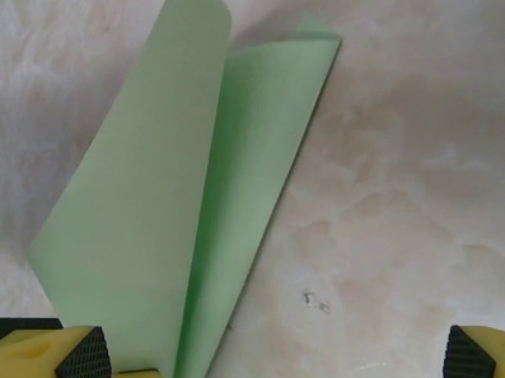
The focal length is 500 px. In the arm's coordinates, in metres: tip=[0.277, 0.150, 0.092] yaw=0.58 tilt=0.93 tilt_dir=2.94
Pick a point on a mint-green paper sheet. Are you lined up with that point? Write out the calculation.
Mint-green paper sheet: pixel (143, 252)
Spot straight below the gripper: (463, 306)
Error right in the image ≈ -0.094 m
Error up in the image ≈ 0.016 m
Image right, in the arm's axes = (cos(yaw), sin(yaw)) = (cos(0.58), sin(0.58)) = (0.836, 0.548)
Image up, in the arm's axes = (-sin(yaw), cos(yaw)) = (-0.548, 0.836)
Move = error right · image right + error up · image up = -0.094 · (0.836, 0.548) + 0.016 · (-0.548, 0.836) = (-0.087, -0.038) m
New position = tip + move = (0.277, 0.150) + (-0.087, -0.038) = (0.190, 0.112) m
Distance to move = √((-0.087)² + (-0.038)²) = 0.095 m
Lined up (within 0.02 m)? 0.095 ≥ 0.02, so no
